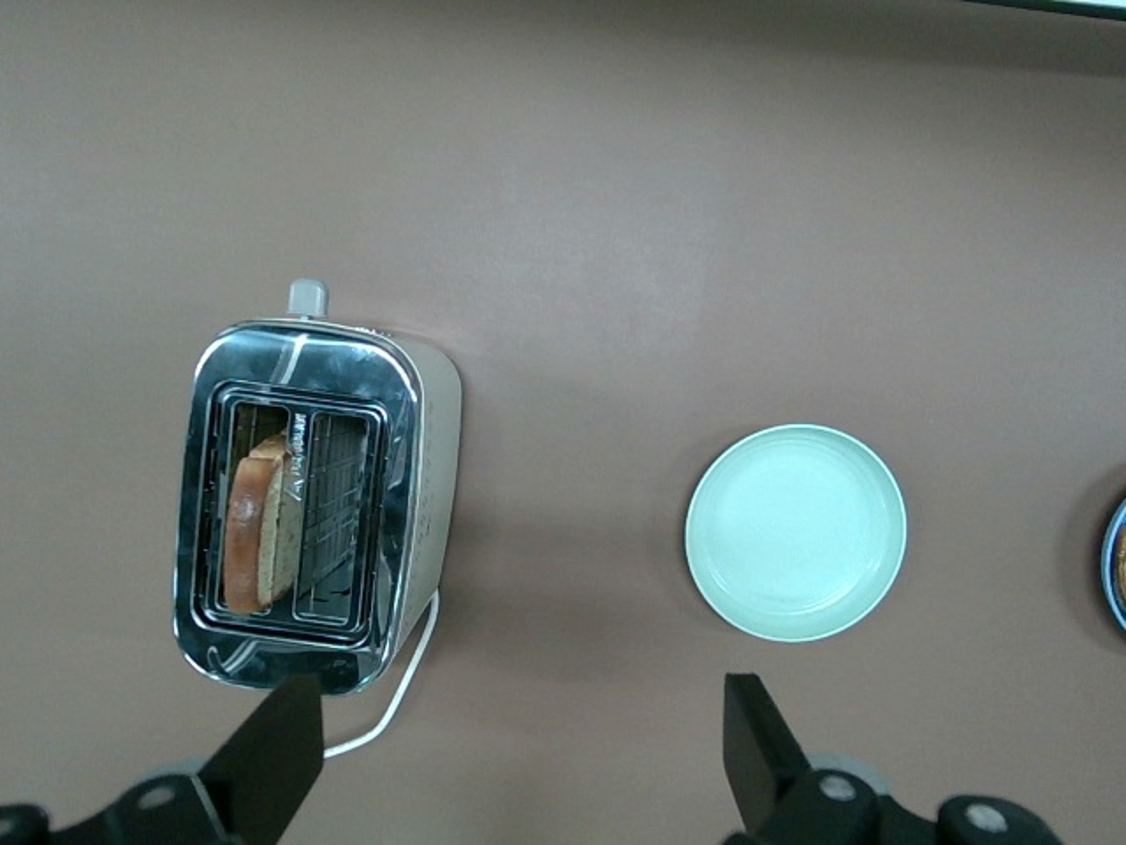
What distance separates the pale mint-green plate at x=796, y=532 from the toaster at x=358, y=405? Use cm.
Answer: approximately 40.6 cm
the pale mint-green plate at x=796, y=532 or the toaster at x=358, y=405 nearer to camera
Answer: the toaster
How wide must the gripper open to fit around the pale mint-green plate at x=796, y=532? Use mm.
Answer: approximately 197 mm
